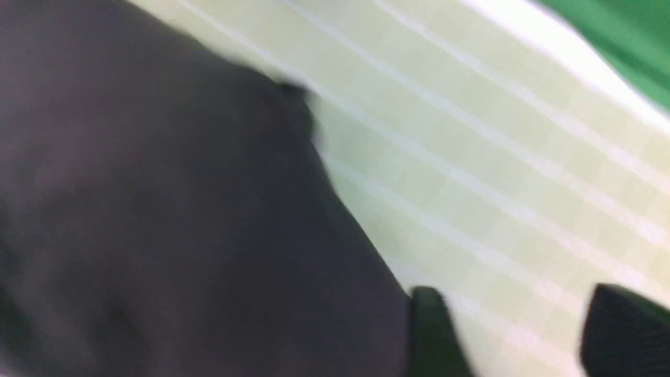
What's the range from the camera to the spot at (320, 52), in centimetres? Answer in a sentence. The estimated depth of the spot at (320, 52) from the camera is 31.6 centimetres.
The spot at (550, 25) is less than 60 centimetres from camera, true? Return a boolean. true
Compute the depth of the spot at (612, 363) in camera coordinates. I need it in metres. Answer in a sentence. From where the picture was taken, the spot at (612, 363) is about 0.098 metres away.
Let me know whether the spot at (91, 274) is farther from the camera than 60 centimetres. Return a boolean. false
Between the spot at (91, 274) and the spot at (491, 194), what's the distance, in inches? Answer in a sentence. The distance of the spot at (91, 274) from the spot at (491, 194) is about 10.0 inches.
